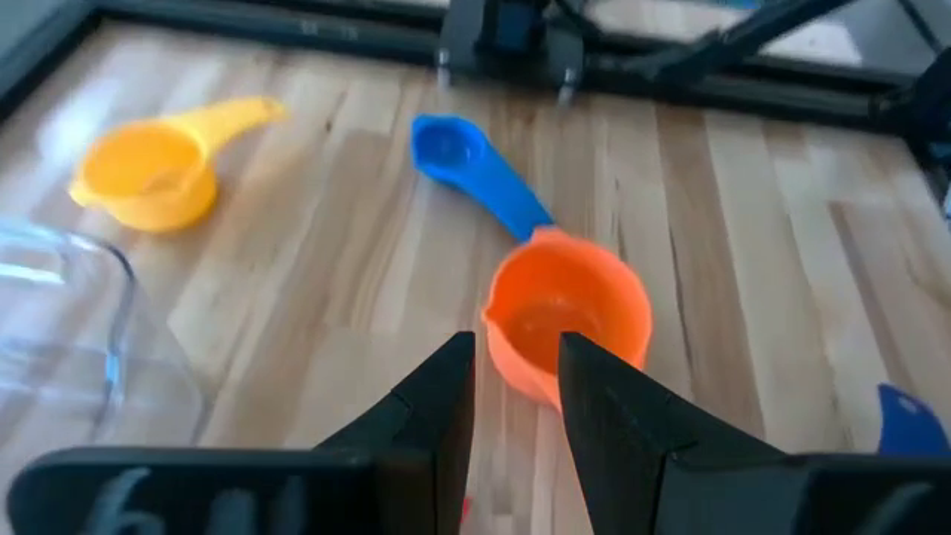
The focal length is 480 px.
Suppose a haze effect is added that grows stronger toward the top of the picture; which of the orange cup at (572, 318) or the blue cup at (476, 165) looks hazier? the blue cup
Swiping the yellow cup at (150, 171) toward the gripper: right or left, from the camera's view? right
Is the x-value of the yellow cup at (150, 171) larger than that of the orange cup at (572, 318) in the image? no
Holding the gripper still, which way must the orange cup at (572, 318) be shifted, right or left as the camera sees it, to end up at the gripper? left
